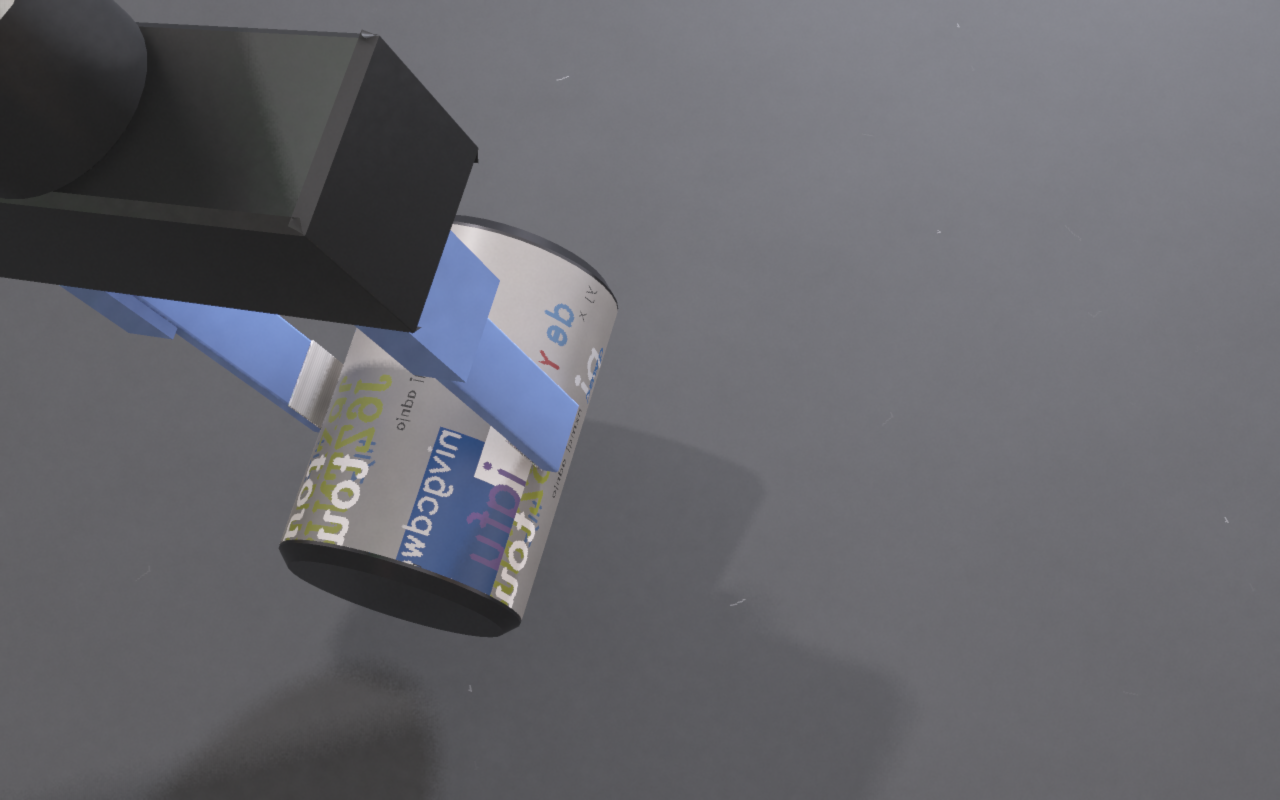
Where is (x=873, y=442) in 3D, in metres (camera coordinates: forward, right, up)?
(0.653, 0.083, -0.015)

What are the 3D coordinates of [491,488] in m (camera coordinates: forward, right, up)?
(0.516, -0.042, -0.025)

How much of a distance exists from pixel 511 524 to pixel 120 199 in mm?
178

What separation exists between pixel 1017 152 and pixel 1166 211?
64 millimetres

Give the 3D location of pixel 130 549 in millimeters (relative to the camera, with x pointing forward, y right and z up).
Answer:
(626, -174, -51)

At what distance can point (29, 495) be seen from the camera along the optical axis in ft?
2.10

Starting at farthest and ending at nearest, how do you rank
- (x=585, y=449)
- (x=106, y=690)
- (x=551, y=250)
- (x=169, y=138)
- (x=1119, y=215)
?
(x=1119, y=215) → (x=585, y=449) → (x=106, y=690) → (x=551, y=250) → (x=169, y=138)

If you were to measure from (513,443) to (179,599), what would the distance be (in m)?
0.17

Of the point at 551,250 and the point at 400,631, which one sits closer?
the point at 551,250

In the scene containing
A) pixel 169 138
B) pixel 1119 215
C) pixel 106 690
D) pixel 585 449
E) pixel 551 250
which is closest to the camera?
pixel 169 138

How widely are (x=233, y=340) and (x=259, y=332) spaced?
0.01 m

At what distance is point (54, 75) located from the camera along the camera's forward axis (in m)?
0.36

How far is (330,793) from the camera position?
1.872ft

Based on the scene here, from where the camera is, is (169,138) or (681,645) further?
(681,645)

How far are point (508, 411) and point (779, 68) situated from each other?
0.33 meters

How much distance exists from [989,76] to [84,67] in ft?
1.59

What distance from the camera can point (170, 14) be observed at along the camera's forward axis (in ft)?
2.61

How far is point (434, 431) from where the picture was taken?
514mm

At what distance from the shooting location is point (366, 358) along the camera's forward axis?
53.1cm

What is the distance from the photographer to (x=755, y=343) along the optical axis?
0.68 metres

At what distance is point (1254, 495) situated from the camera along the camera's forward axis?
2.095ft

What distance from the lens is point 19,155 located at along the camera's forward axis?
368 millimetres

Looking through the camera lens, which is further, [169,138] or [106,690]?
[106,690]
